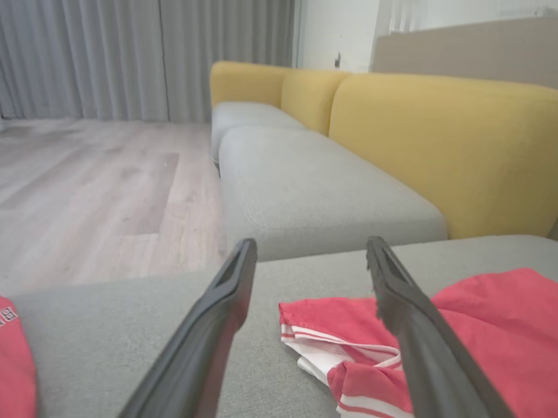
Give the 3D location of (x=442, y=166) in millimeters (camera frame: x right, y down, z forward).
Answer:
(485, -127, 801)

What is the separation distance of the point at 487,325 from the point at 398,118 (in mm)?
890

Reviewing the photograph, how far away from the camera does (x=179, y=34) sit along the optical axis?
321.9 centimetres

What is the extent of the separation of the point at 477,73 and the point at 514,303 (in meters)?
1.039

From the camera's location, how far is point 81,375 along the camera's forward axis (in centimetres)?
26.4

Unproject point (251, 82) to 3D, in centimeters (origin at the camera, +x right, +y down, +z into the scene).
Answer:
(-24.3, -116.3, 268.8)

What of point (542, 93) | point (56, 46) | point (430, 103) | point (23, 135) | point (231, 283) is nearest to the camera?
point (231, 283)

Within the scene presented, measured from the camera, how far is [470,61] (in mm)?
1047

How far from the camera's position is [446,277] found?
1.320ft

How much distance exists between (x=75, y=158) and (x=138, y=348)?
220.4 cm

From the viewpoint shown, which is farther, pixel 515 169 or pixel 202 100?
pixel 202 100

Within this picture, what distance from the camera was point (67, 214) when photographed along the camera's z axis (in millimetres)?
1323

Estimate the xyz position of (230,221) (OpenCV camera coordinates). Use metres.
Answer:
(-0.131, 0.035, 0.793)

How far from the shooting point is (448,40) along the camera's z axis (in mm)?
1152

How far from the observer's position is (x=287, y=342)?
0.277 metres

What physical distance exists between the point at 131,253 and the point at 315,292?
918 millimetres

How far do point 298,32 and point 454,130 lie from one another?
3.058 m

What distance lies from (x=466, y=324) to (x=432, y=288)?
0.307ft

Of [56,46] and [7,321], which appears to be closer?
[7,321]

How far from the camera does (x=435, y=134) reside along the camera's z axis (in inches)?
32.85

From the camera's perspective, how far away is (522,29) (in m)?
0.838

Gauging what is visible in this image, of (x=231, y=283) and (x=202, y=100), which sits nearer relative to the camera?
(x=231, y=283)

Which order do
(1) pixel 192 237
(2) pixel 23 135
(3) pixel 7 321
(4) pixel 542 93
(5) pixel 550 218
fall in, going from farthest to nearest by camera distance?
(2) pixel 23 135 > (1) pixel 192 237 > (5) pixel 550 218 > (4) pixel 542 93 > (3) pixel 7 321
